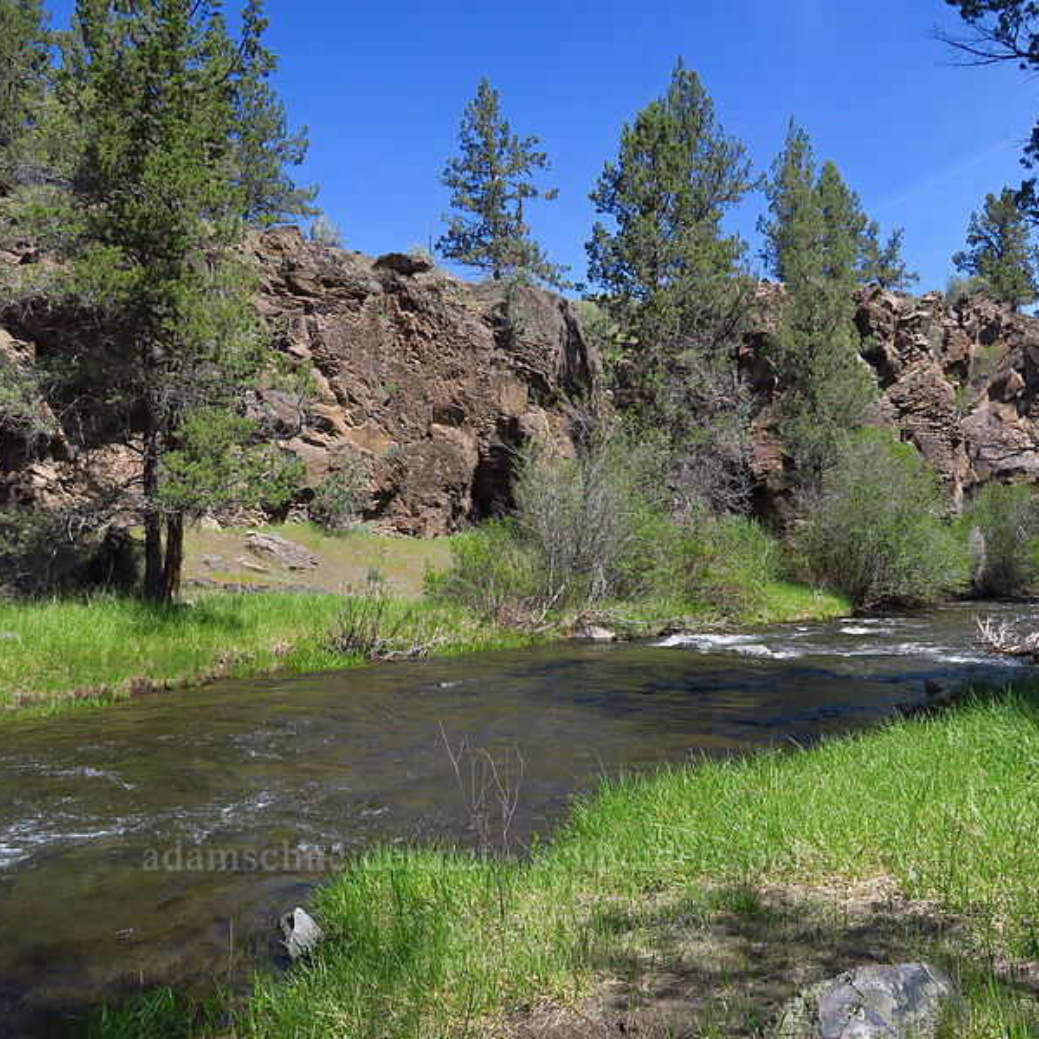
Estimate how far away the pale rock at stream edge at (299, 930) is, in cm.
450.0
